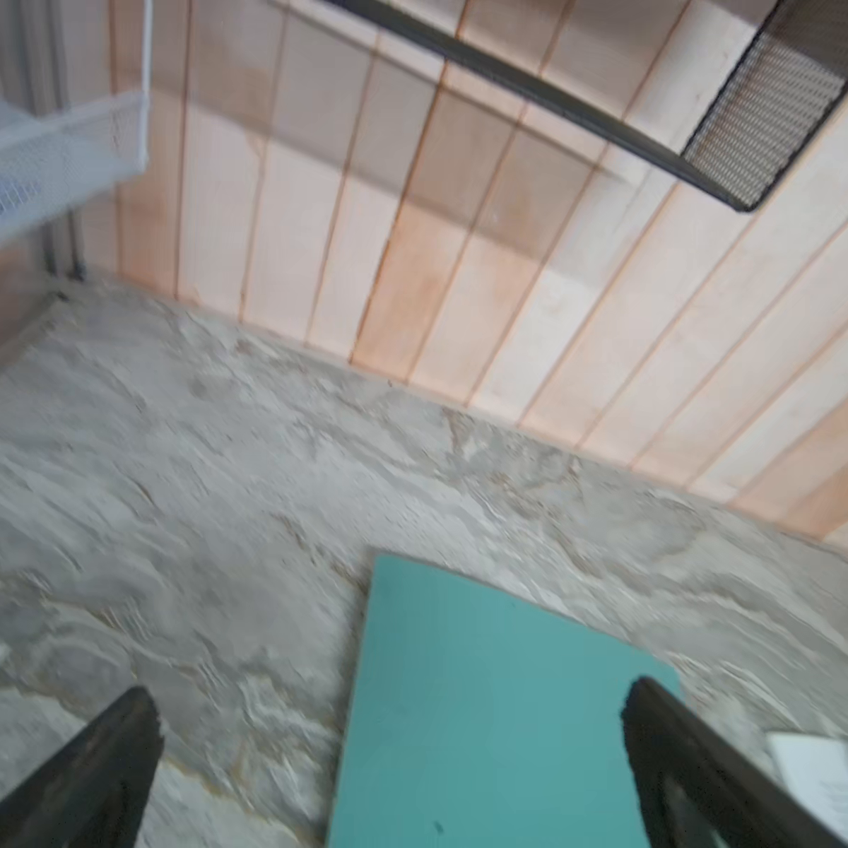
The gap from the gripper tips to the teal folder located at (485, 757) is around 229 mm.
